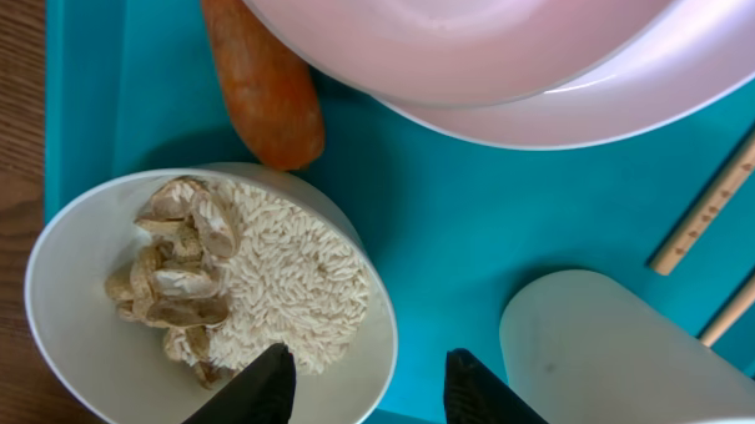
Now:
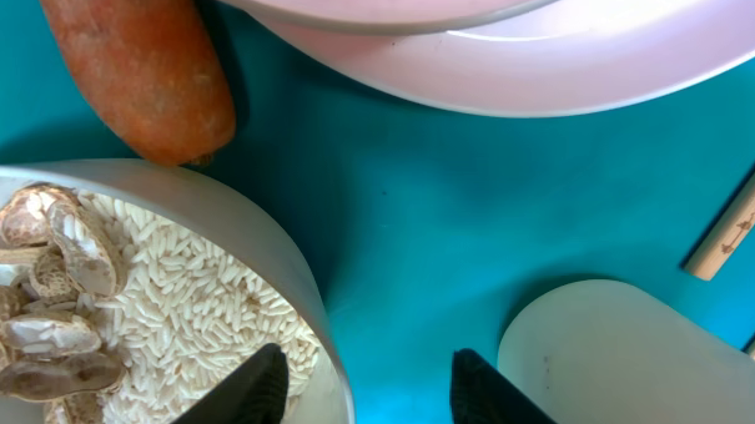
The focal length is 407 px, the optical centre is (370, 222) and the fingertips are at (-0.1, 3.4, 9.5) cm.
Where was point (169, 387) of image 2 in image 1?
[256, 328]
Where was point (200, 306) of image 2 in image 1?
[286, 269]
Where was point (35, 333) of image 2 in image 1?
[171, 282]
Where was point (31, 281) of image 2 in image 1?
[176, 244]
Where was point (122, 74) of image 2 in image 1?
[267, 113]
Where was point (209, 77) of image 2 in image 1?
[315, 115]
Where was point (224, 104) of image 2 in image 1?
[320, 131]
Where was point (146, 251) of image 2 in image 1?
[252, 228]
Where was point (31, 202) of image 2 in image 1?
[175, 190]
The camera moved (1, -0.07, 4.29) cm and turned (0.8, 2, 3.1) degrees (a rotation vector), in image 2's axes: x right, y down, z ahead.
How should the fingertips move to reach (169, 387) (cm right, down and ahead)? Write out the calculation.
In image 1: (256, 328)
Lens distortion: small
Corrected for the turn = (256, 328) rotated by (-0.8, -2, -3.1) degrees = (246, 342)
Disparity in x = 246 − 169 = 77 px
Pixels from centre = 246 − 370 = -124 px
Depth = (focal length × move right − pixels from centre × move ahead) ÷ disparity = (407 × 1 − (-124) × 4.29) ÷ 77 = (407 − (-531.96)) ÷ 77 = 938.96 ÷ 77 = 12.2 cm
Right of the camera = (x − centre x) × depth ÷ focal length = (169 − 370) × 12.2 ÷ 407 = -6.0 cm
Down from the camera = (y − centre y) × depth ÷ focal length = (387 − 222) × 12.2 ÷ 407 = 4.9 cm
Offset = (right, down, depth) − fingertips = (-6.0, 4.9, 12.2) − (-0.1, 3.4, 9.5) = (-5.9, 1.5, 2.7) cm
Between the fingers? no
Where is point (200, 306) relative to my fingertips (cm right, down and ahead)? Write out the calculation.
In image 1: (286, 269)
Lens distortion: small
Corrected for the turn = (286, 269) rotated by (-0.8, -2, -3.1) degrees = (274, 280)
Disparity in x = 274 − 200 = 74 px
Pixels from centre = 274 − 370 = -96 px
Depth = (focal length × move right − pixels from centre × move ahead) ÷ disparity = (407 × 1 − (-96) × 4.29) ÷ 74 = (407 − (-411.84)) ÷ 74 = 818.84 ÷ 74 = 11.1 cm
Right of the camera = (x − centre x) × depth ÷ focal length = (200 − 370) × 11.1 ÷ 407 = -4.6 cm
Down from the camera = (y − centre y) × depth ÷ focal length = (306 − 222) × 11.1 ÷ 407 = 2.3 cm
Offset = (right, down, depth) − fingertips = (-4.6, 2.3, 11.1) − (-0.1, 3.4, 9.5) = (-4.5, -1.1, 1.6) cm
Between the fingers? no
